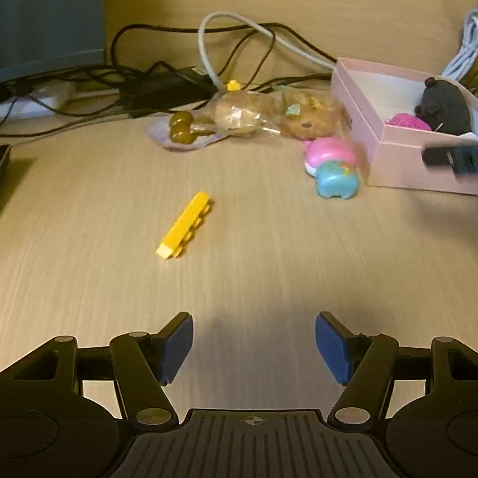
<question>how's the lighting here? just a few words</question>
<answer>warm indoor light, fairly even</answer>
<question>How wide should I open the fingers to get around the pink-and-teal toy seen at <332, 166> in m? Number only.</question>
<answer>0.045</answer>
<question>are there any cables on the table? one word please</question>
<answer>yes</answer>
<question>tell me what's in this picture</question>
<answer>a black gripper with blue-tipped fingers faces a light wooden tabletop holding a yellow toy brick, a pink and teal object, packaged bread-like items, a pink box and a tangle of cables.</answer>
